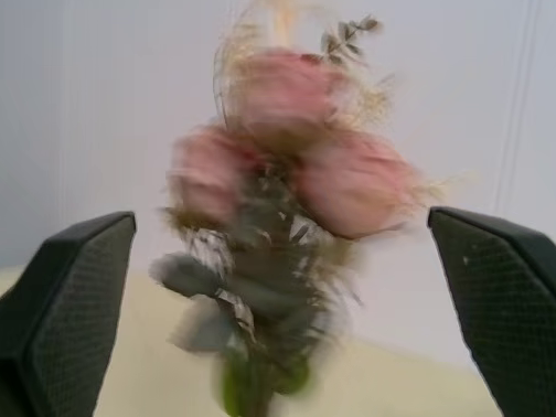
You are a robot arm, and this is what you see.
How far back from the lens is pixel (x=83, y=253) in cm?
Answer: Maybe 7.1 cm.
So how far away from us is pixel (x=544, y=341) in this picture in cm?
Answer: It's about 6.8 cm away.
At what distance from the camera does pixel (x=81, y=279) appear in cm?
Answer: Somewhere near 7.0 cm.
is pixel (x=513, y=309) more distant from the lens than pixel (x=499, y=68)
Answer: no
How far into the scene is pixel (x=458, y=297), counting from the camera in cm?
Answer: I'd estimate 9.4 cm.
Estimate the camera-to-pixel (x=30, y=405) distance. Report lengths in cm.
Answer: Looks like 5.8 cm.
